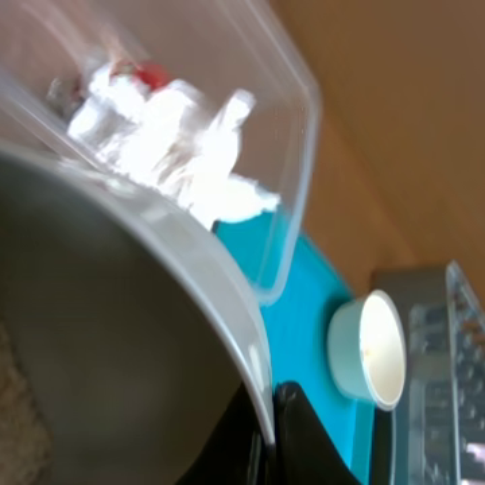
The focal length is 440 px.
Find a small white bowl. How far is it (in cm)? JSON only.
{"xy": [375, 345], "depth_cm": 51.8}
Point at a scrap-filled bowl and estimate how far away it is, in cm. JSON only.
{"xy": [124, 301], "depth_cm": 12.1}
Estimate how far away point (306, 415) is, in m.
0.074
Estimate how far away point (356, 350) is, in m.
0.423
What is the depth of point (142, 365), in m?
0.128
